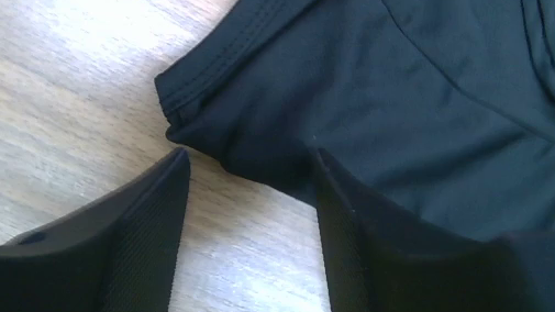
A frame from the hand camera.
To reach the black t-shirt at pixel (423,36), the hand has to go right.
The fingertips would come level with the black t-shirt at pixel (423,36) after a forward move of 6cm.
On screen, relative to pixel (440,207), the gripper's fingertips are higher.
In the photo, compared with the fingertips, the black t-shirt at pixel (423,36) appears higher.
